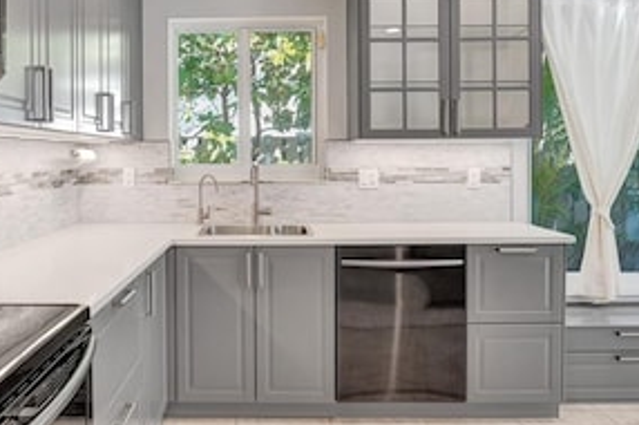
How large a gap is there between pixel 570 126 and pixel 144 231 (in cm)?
242

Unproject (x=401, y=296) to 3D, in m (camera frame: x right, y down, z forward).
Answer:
(0.37, 0.38, 3.09)

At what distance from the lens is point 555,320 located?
127 inches

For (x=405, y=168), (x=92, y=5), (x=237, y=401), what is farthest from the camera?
(x=405, y=168)

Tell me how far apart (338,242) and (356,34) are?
110cm

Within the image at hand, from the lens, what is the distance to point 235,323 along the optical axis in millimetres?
3032

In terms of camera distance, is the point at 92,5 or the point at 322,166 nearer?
the point at 92,5

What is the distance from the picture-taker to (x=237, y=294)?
3012 mm

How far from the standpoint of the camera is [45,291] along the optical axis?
5.61 ft

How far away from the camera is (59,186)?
3.13m

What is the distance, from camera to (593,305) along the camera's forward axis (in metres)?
3.75

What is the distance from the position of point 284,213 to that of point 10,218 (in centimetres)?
154

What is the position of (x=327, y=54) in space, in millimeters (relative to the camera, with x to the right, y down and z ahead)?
(33, -909, 3534)

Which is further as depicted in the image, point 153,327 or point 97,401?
point 153,327

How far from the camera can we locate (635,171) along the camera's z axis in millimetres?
3919

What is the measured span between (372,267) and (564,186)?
1474mm

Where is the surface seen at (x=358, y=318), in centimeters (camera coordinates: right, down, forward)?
(17, 49, 309)

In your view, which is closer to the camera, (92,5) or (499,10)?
(92,5)

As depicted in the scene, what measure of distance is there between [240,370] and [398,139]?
1410 millimetres

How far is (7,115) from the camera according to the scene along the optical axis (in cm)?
162

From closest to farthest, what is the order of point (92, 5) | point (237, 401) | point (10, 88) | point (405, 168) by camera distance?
point (10, 88)
point (92, 5)
point (237, 401)
point (405, 168)

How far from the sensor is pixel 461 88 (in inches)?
130

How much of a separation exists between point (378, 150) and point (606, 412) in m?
1.70
